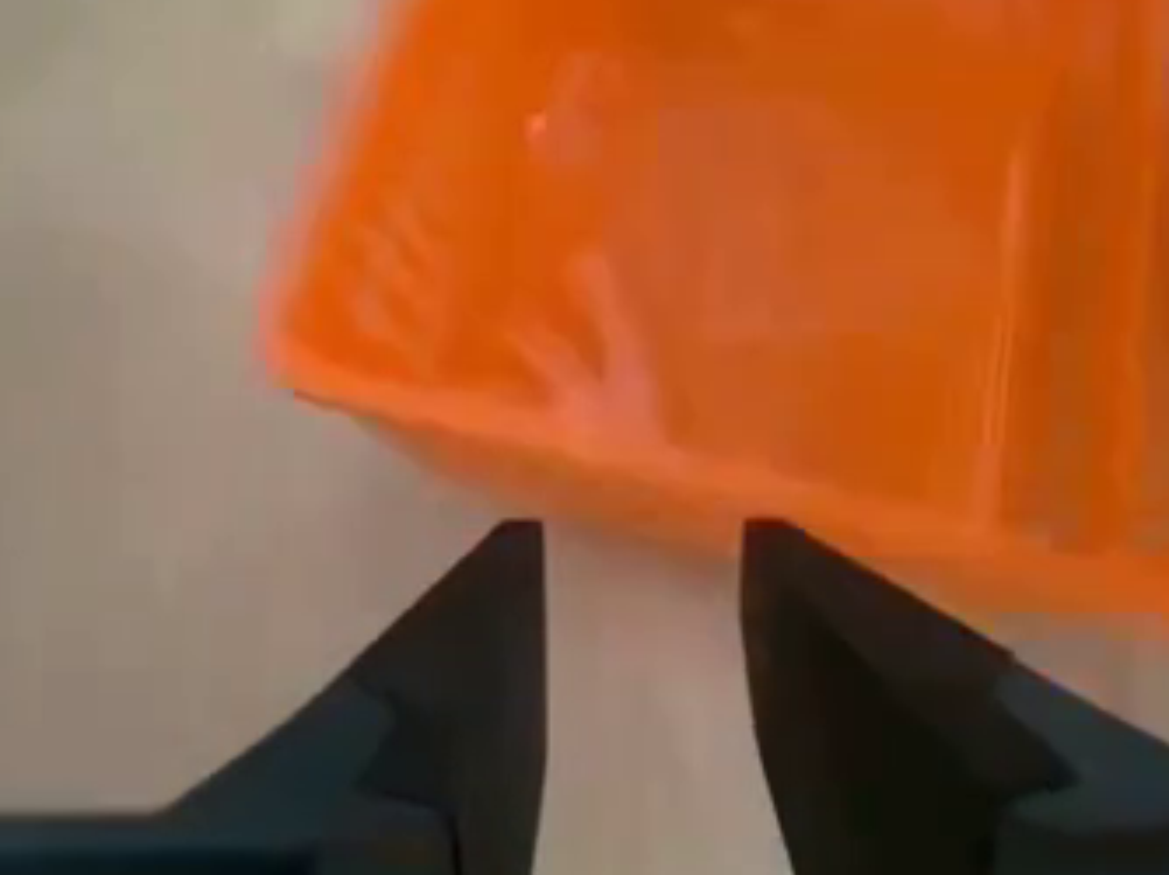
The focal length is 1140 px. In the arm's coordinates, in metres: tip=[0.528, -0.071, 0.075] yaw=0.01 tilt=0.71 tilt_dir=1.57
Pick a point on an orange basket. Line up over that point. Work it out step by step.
Orange basket: pixel (813, 232)
Going straight down, the gripper lands at: (611, 683)
Error right in the picture ≈ 0.038 m
Error up in the picture ≈ 0.081 m
Picture right, in the arm's axes = (cos(yaw), sin(yaw)) = (cos(0.01), sin(0.01)) = (1.000, 0.010)
Picture up, in the arm's axes = (-sin(yaw), cos(yaw)) = (-0.010, 1.000)
Move = error right * picture right + error up * picture up = 0.038 * (1.000, 0.010) + 0.081 * (-0.010, 1.000) = (0.037, 0.081) m
New position = tip + move = (0.528, -0.071) + (0.037, 0.081) = (0.565, 0.010) m
Distance to move = sqrt(0.037^2 + 0.081^2) = 0.089 m
Lined up before moving (within 0.02 m)? 0.089 >= 0.02, so no
